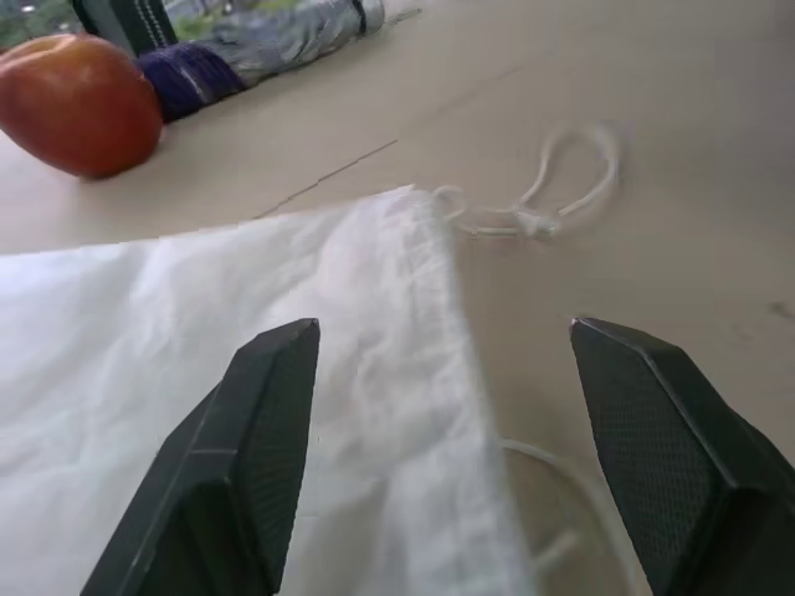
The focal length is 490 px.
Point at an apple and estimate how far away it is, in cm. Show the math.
Location: (78, 106)
Edge pixels: (81, 35), (81, 175)
Size in the image = 175 - 35 = 140 px
Physical size ~ 8.0 cm
Depth = focal length * physical size / size in the image = 490 * 8.0 / 140 = 28.0 cm
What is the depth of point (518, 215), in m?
0.178
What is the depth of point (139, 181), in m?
0.284
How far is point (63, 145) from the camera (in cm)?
29.2
